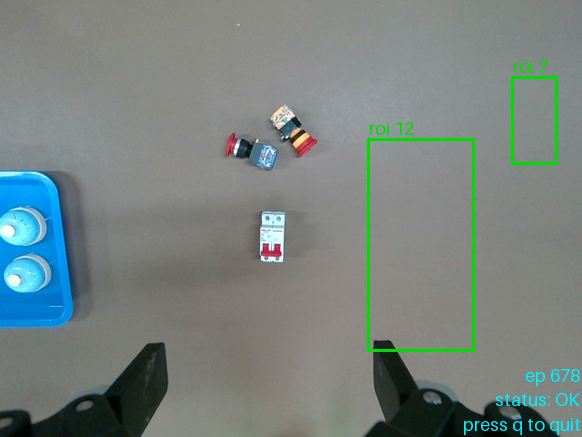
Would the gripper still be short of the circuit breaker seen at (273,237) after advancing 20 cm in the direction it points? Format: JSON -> {"value": true}
